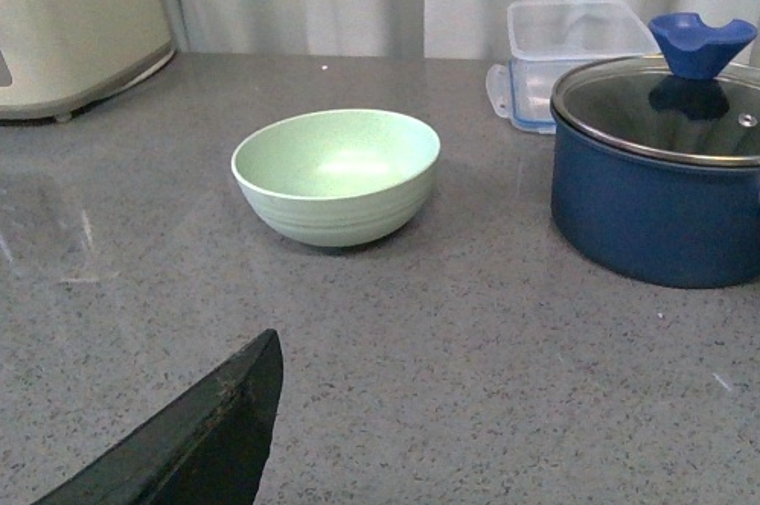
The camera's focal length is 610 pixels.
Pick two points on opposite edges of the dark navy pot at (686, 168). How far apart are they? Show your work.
Real size ≈ 14.7 cm
Opposite edges: (751, 25), (754, 277)
Size in pixels = √((754 − 751)² + (277 − 25)²) = 252 px
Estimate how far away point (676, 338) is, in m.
0.324
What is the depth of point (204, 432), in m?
0.075
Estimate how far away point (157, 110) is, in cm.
61.7
